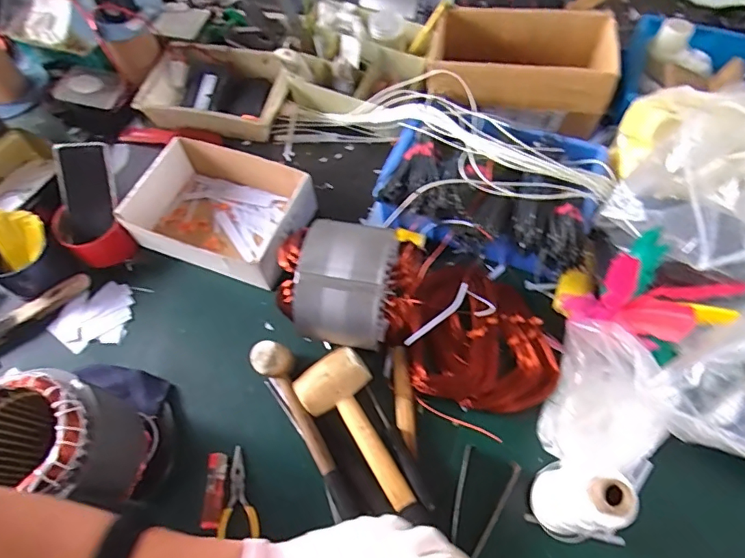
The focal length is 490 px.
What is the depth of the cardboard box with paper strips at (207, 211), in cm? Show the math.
Endpoints: (145, 171), (305, 226)
Actual size ≈ 26.1 cm
Apparent size = sqrt((305 - 145)^2 + (226 - 171)^2) = 169 px
Distance = focal length * actual size / apparent size = 490 * 26.1 / 169 = 75.7 cm
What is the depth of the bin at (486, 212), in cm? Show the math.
Endpoints: (387, 156), (591, 225)
Actual size ≈ 31.3 cm
Apparent size = sqrt((591 - 387)^2 + (225 - 156)^2) = 215 px
Distance = focal length * actual size / apparent size = 490 * 31.3 / 215 = 71.3 cm
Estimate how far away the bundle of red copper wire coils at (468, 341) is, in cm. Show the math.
Endpoints: (402, 343), (551, 344)
Actual size ≈ 19.7 cm
Apparent size = sqrt((551 - 402)^2 + (344 - 343)^2) = 149 px
Distance = focal length * actual size / apparent size = 490 * 19.7 / 149 = 64.8 cm
